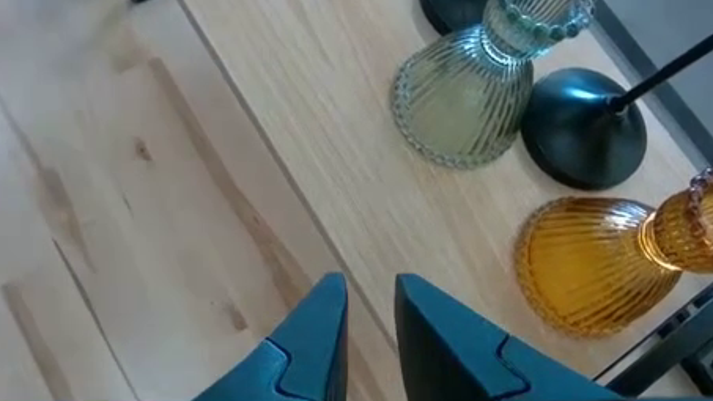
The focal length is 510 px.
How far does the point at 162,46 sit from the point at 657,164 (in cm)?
35.9

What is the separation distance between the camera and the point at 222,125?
396 mm

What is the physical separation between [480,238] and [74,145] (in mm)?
302

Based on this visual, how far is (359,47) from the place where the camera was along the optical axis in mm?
269

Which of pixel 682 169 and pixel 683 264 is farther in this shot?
pixel 682 169

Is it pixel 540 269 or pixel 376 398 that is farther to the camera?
pixel 376 398

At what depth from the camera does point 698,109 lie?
1.59m

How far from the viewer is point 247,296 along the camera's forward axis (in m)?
0.36

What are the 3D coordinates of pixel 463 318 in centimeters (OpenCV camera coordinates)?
(1.7, 1.9, 8.3)

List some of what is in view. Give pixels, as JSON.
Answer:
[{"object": "green glass holder", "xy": [477, 76]}]

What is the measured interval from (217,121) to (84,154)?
102mm

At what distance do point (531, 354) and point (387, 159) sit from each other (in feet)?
0.62

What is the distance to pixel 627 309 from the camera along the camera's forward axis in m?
0.23

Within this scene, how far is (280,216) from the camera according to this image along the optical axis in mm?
384

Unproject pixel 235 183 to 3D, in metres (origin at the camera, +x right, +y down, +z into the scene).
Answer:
(-0.093, -0.013, 0.385)

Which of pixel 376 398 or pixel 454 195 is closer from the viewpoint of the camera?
pixel 454 195

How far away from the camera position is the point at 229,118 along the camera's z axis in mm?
399

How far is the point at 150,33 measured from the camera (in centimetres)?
40.9
